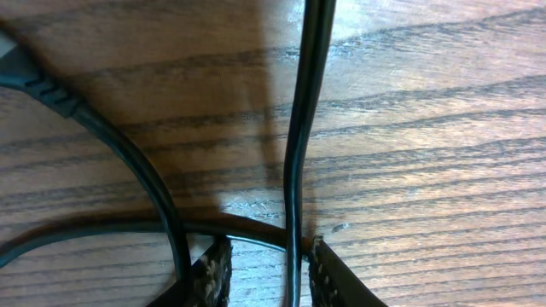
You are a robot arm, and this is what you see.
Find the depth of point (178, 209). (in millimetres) Approx. 87 millimetres.
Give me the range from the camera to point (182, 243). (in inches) Approx. 3.5 inches.
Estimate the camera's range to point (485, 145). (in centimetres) Approx. 9.2 centimetres.
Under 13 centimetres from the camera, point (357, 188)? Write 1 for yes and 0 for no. 1
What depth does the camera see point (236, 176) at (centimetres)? Approx. 8.5 centimetres.
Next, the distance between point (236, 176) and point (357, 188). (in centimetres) Approx. 4.0 centimetres.
